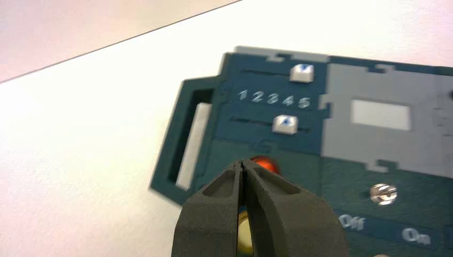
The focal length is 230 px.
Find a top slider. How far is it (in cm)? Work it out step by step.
Pixel: (302, 73)
Edge pixels: (289, 73), (313, 73)
Size in pixels = 313 - 289 = 24 px
Real size ~ 2.3 cm
Depth = focal length * real size / size in pixels = 230 * 2.3 / 24 = 22.0 cm
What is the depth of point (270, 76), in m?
0.237
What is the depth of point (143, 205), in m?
0.291
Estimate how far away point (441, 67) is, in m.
0.220
